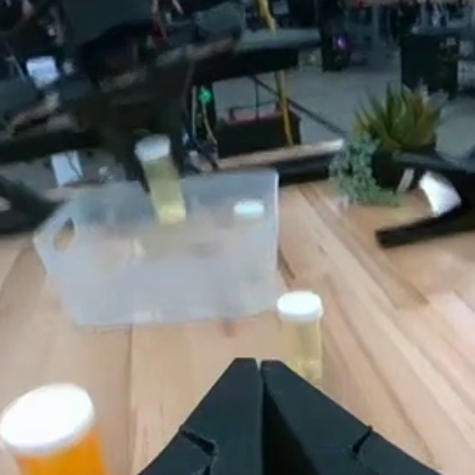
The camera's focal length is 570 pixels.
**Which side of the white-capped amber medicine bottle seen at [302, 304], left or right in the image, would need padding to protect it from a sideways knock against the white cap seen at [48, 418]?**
left

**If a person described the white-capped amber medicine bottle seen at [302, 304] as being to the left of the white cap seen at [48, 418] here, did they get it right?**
no

